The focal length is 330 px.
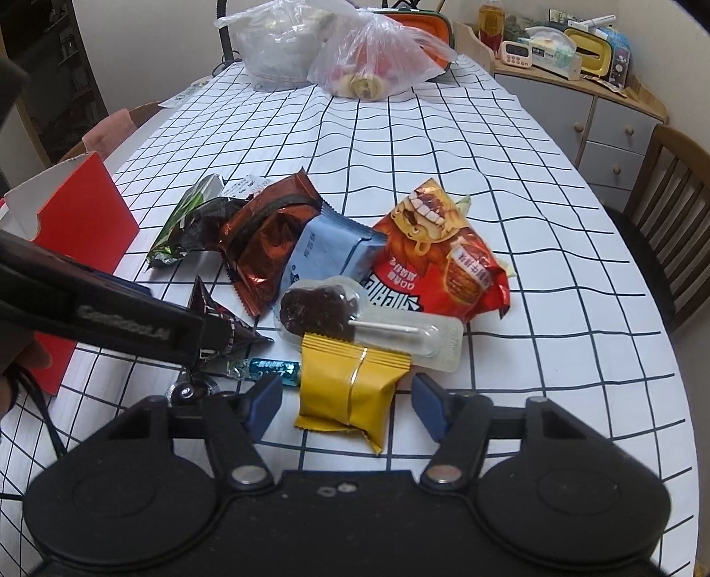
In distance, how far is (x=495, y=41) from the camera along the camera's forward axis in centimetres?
53.8

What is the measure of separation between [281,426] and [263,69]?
625 mm

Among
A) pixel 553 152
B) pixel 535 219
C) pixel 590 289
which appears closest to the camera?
pixel 590 289

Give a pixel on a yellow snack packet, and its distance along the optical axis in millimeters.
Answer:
(351,391), 151 millimeters

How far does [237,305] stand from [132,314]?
0.12 meters

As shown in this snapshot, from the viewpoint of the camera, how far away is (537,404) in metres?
0.08

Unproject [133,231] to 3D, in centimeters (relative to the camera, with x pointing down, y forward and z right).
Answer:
(-7.4, 29.0, -22.8)

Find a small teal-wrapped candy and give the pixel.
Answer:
(271, 369)

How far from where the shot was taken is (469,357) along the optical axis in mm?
185

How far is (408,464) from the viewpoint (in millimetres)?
153

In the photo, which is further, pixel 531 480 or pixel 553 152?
pixel 553 152

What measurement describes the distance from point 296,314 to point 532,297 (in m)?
0.16

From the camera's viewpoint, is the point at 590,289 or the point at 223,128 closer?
the point at 590,289

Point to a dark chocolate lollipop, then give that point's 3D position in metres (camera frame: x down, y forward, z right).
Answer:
(355, 320), at (0.009, 0.168, 0.003)

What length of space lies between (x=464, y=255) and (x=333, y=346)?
7.9 centimetres

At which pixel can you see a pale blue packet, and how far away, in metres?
(331,251), 0.186 metres

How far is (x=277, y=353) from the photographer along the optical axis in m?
0.20

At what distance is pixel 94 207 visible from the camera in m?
0.23

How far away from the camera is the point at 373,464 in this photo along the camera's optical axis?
0.16m

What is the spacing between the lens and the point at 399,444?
16.0 centimetres

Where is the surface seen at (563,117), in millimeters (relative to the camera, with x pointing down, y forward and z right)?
(-438, 569, 509)
